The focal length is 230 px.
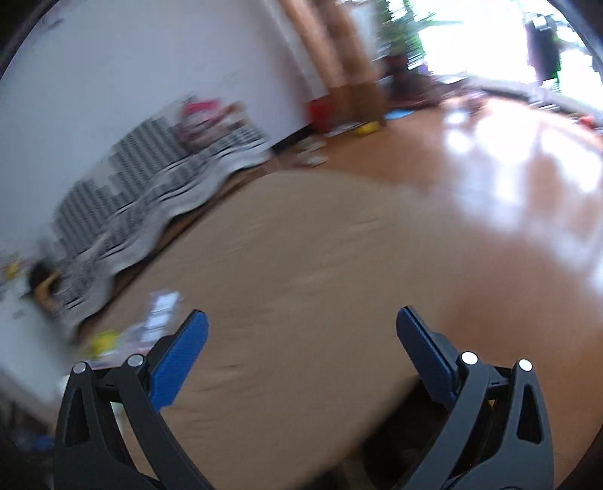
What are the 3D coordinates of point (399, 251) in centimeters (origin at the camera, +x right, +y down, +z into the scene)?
(11.3, 0.4, 25.6)

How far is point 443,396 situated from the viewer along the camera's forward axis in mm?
59

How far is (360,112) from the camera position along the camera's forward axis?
1.736 meters

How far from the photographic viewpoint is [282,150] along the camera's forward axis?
204.5 cm

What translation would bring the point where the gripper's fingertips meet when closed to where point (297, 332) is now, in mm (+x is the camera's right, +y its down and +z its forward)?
(-7, 53, 104)

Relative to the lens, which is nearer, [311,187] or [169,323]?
[169,323]

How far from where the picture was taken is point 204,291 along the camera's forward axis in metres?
0.339

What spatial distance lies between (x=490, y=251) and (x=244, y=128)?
1.304 meters

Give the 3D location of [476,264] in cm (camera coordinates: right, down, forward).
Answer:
(59.1, 5.8, 62.7)

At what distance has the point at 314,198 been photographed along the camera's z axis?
0.401 metres

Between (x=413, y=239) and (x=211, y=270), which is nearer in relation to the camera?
(x=413, y=239)

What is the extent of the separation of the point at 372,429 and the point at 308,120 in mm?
2432

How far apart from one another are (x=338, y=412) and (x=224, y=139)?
1.274 metres

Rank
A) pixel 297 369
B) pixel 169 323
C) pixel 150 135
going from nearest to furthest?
pixel 297 369
pixel 169 323
pixel 150 135

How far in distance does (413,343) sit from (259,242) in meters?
0.312

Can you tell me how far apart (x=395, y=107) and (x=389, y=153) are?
0.931 m

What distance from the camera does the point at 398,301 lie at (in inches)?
8.45

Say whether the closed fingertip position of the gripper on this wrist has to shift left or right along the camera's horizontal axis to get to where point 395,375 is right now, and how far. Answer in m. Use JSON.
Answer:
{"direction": "right", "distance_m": 0.079}

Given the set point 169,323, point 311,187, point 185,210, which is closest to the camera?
point 169,323

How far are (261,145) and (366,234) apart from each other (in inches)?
42.26

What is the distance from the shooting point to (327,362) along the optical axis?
19.9cm

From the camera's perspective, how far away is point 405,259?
0.808ft

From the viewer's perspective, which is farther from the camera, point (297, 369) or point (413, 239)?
point (413, 239)

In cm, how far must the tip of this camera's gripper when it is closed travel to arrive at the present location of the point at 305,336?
11.3

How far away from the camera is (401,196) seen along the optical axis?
0.321 meters

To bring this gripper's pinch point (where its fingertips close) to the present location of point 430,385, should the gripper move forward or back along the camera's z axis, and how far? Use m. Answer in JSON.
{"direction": "back", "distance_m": 0.060}

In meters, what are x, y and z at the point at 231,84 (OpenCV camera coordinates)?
(-0.603, -1.367, 1.532)
